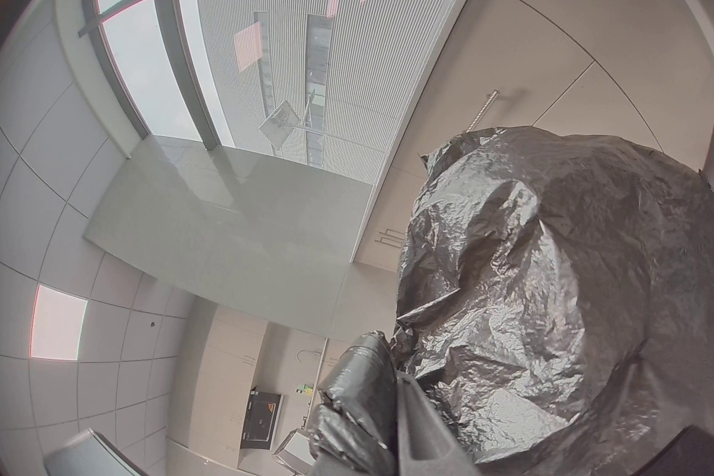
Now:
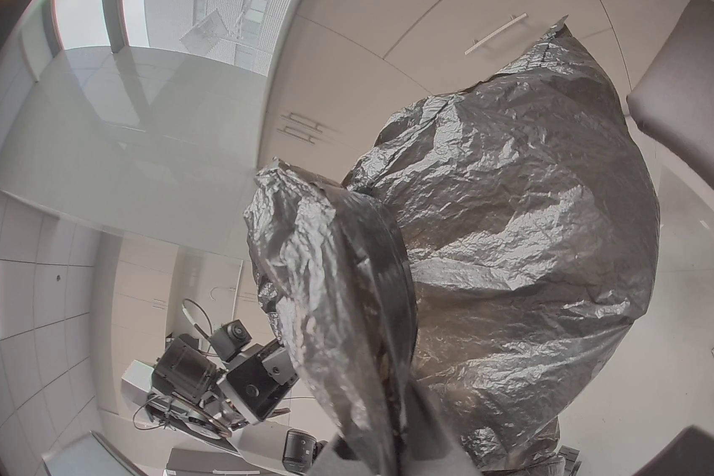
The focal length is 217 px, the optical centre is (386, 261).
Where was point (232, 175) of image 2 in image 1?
[332, 270]
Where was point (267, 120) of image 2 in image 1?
[366, 233]
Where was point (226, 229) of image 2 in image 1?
[329, 316]
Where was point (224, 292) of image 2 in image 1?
[309, 356]
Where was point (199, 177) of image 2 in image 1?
[305, 271]
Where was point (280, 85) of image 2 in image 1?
[379, 213]
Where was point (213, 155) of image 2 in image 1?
[316, 252]
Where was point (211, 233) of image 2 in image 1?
[316, 319]
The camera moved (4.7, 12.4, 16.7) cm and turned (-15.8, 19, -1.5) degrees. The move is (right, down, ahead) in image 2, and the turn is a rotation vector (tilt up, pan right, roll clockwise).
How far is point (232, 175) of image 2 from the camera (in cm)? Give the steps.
Same point in image 1: (332, 270)
Lens distortion: too large to triangulate
Depth by eye: about 83.5 cm
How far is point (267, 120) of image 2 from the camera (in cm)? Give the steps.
Same point in image 1: (366, 233)
Lens distortion: too large to triangulate
Depth by eye: about 61.2 cm
